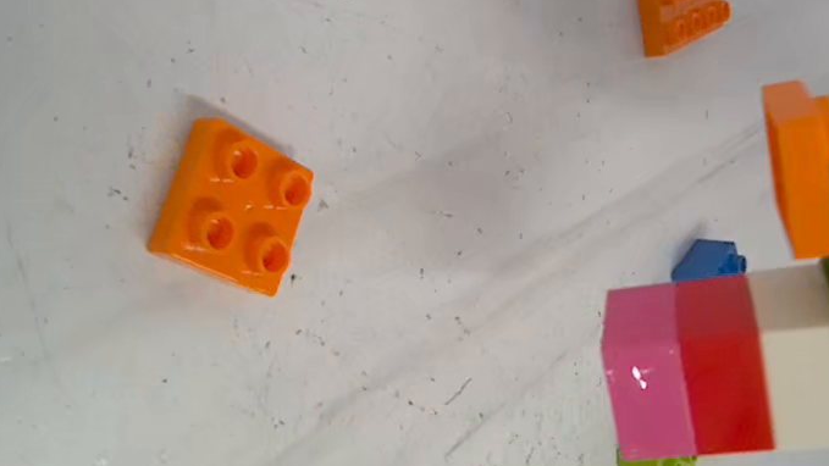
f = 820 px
The breadth of the square orange plastic brick at <238, 188> is about 3 cm.
